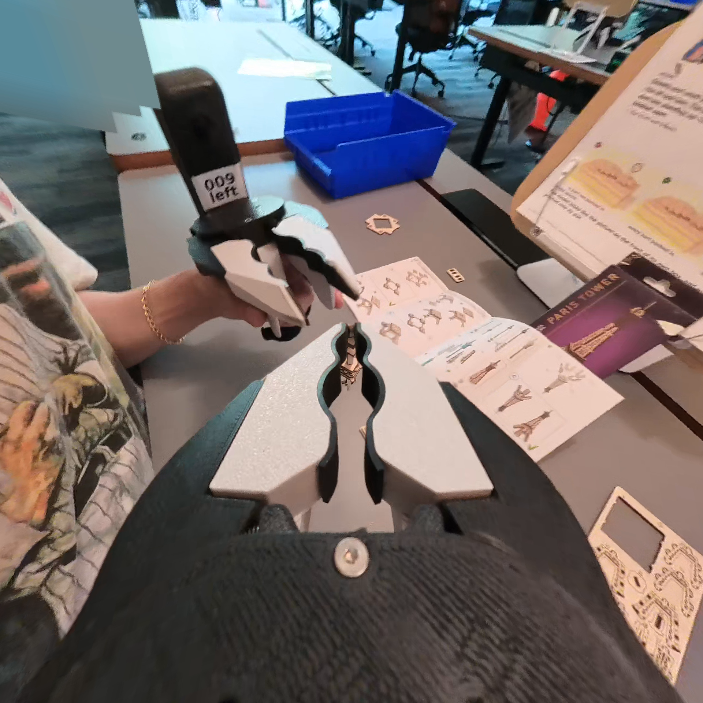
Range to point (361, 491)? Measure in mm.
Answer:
Maybe 294 mm.
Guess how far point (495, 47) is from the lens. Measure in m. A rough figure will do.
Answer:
About 1.64 m from the camera.
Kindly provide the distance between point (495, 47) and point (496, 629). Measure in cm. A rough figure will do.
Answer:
It's about 249 cm.
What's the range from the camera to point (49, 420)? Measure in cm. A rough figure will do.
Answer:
Looks like 19 cm.
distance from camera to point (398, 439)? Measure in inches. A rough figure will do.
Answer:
I'd say 3 in.
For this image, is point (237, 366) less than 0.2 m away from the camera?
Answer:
no
